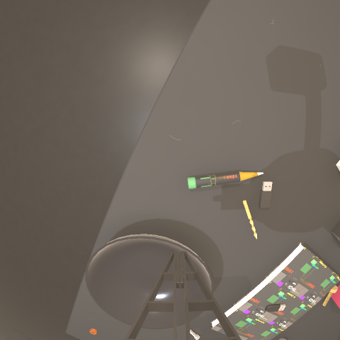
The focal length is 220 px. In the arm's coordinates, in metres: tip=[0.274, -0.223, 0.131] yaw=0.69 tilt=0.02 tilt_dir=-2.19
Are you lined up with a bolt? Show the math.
Bolt: at (194, 335)
Where the gripper would land: (179, 199)
Offset right in the picture ≈ 0.029 m
Offset up in the picture ≈ -0.278 m
Picture right, in the arm's axes = (cos(yaw), sin(yaw)) = (cos(0.69), sin(0.69)) = (0.771, 0.637)
Picture up, in the arm's axes = (-sin(yaw), cos(yaw)) = (-0.637, 0.771)
Move = offset right × picture right + offset up × picture up = 0.029 × (0.771, 0.637) + (-0.278) × (-0.637, 0.771) = (0.199, -0.196) m
Target = tip + move = (0.274, -0.223) + (0.199, -0.196) = (0.473, -0.419) m
Length of the move = √(0.199² + (-0.196)²) = 0.279 m
Lined up (within 0.02 m)? 0.279 ≥ 0.02, so no
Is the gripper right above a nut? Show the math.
Nut: at (93, 331)
Where the gripper would land: (179, 199)
Offset right in the picture ≈ -0.172 m
Offset up in the picture ≈ -0.289 m
Picture right, in the arm's axes = (cos(yaw), sin(yaw)) = (cos(0.69), sin(0.69)) = (0.771, 0.637)
Picture up, in the arm's axes = (-sin(yaw), cos(yaw)) = (-0.637, 0.771)
Move = offset right × picture right + offset up × picture up = -0.172 × (0.771, 0.637) + (-0.289) × (-0.637, 0.771) = (0.051, -0.332) m
Target = tip + move = (0.274, -0.223) + (0.051, -0.332) = (0.325, -0.555) m
Length of the move = √(0.051² + (-0.332)²) = 0.336 m
Lined up (within 0.02 m)? 0.336 ≥ 0.02, so no
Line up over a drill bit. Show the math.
Drill bit: at (249, 217)
Where the gripper would land: (179, 199)
Offset right in the picture ≈ 0.096 m
Offset up in the picture ≈ -0.027 m
Picture right, in the arm's axes = (cos(yaw), sin(yaw)) = (cos(0.69), sin(0.69)) = (0.771, 0.637)
Picture up, in the arm's axes = (-sin(yaw), cos(yaw)) = (-0.637, 0.771)
Move = offset right × picture right + offset up × picture up = 0.096 × (0.771, 0.637) + (-0.027) × (-0.637, 0.771) = (0.091, 0.040) m
Target = tip + move = (0.274, -0.223) + (0.091, 0.040) = (0.365, -0.183) m
Length of the move = √(0.091² + 0.040²) = 0.099 m
Already lined up (within 0.02 m)? 0.099 ≥ 0.02, so no
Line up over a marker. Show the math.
Marker: at (219, 179)
Where the gripper would land: (179, 199)
Offset right in the picture ≈ 0.050 m
Offset up in the picture ≈ 0.030 m
Picture right, in the arm's axes = (cos(yaw), sin(yaw)) = (cos(0.69), sin(0.69)) = (0.771, 0.637)
Picture up, in the arm's axes = (-sin(yaw), cos(yaw)) = (-0.637, 0.771)
Move = offset right × picture right + offset up × picture up = 0.050 × (0.771, 0.637) + 0.030 × (-0.637, 0.771) = (0.019, 0.055) m
Target = tip + move = (0.274, -0.223) + (0.019, 0.055) = (0.293, -0.168) m
Length of the move = √(0.019² + 0.055²) = 0.058 m
Already lined up (within 0.02 m)? 0.058 ≥ 0.02, so no
